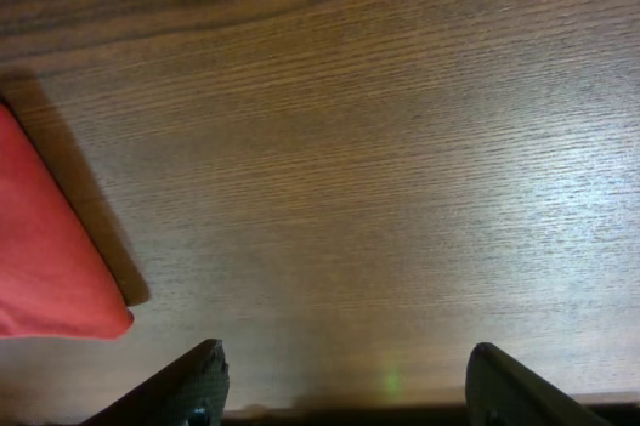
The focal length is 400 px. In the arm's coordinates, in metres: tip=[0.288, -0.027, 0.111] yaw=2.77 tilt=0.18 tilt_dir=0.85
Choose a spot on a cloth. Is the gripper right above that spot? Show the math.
Cloth: at (40, 291)
Where the gripper would land: (363, 150)
Error right in the picture: about -0.197 m
Error up in the picture: about -0.093 m
Picture right, in the arm's axes = (cos(yaw), sin(yaw)) = (cos(2.77), sin(2.77)) = (-0.932, 0.363)
Picture up, in the arm's axes = (-sin(yaw), cos(yaw)) = (-0.363, -0.932)
Move = error right * picture right + error up * picture up = -0.197 * (-0.932, 0.363) + (-0.093) * (-0.363, -0.932) = (0.217, 0.015) m
Goal = tip + move = (0.288, -0.027) + (0.217, 0.015) = (0.505, -0.012) m
Distance to move = sqrt(0.217^2 + 0.015^2) = 0.218 m
Lined up (within 0.02 m)? 0.218 >= 0.02, so no
